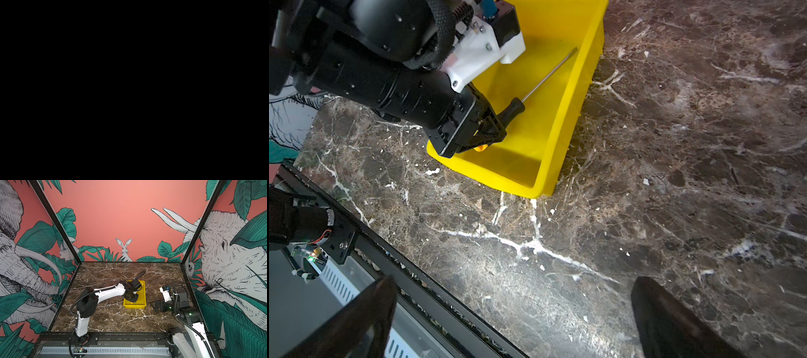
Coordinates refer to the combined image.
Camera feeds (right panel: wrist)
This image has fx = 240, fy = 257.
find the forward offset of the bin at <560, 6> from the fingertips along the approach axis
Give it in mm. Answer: The bin at <560, 6> is 292 mm ahead.
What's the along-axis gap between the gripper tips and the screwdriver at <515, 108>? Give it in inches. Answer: 9.5 in.
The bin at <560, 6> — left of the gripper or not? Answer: nope
